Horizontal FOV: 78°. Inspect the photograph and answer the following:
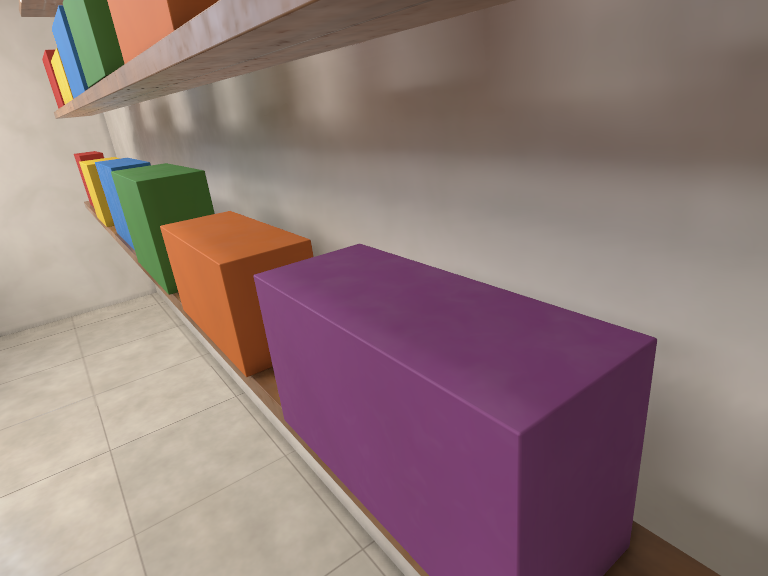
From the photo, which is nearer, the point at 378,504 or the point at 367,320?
the point at 367,320

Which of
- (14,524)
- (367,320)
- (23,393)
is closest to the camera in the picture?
(367,320)

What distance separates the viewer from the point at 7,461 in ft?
7.155

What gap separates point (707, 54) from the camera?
45.7 cm

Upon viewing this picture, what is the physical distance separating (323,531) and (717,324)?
4.960 ft

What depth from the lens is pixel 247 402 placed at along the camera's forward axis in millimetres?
2435

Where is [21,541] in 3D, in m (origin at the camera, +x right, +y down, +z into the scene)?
(-1.340, 0.937, 1.744)

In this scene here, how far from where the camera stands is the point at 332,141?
3.466 ft

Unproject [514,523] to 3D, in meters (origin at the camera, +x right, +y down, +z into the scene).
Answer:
(0.082, 0.148, 0.297)

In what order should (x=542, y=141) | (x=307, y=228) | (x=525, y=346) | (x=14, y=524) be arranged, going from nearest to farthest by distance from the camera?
1. (x=525, y=346)
2. (x=542, y=141)
3. (x=307, y=228)
4. (x=14, y=524)

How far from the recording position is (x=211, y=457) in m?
2.070

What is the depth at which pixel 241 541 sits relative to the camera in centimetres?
165.0

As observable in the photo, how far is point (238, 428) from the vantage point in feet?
7.354

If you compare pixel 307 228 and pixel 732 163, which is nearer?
pixel 732 163

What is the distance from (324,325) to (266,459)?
1.785 metres

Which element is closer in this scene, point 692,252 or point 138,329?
point 692,252

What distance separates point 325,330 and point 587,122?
1.335 ft

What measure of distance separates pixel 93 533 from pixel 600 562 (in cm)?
196.5

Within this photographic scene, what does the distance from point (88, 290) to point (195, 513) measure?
2760mm

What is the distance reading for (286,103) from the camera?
1.178m

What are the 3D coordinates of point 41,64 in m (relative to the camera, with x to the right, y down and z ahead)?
(-2.395, -1.563, 3.298)

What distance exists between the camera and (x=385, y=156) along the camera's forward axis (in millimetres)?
916

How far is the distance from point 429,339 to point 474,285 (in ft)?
0.387
